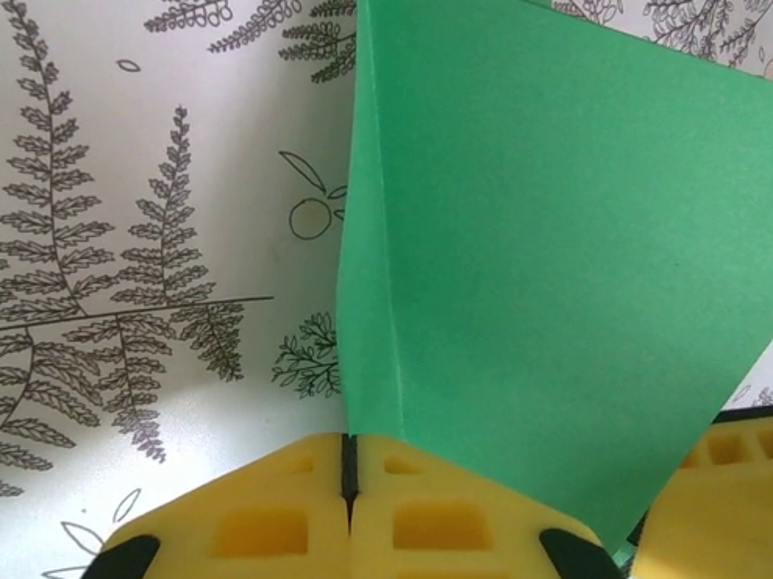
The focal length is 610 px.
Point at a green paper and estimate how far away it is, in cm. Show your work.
Pixel: (587, 228)
Edge pixels: (348, 200), (767, 341)
Apparent size = sqrt((767 - 348)^2 + (341 - 200)^2) = 442 px
Physical size ≈ 7.1 cm
Distance = focal length * physical size / apparent size = 610 * 7.1 / 442 = 9.8 cm
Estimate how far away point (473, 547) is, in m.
0.069
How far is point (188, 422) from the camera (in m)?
0.110
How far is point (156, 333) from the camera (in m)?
0.103
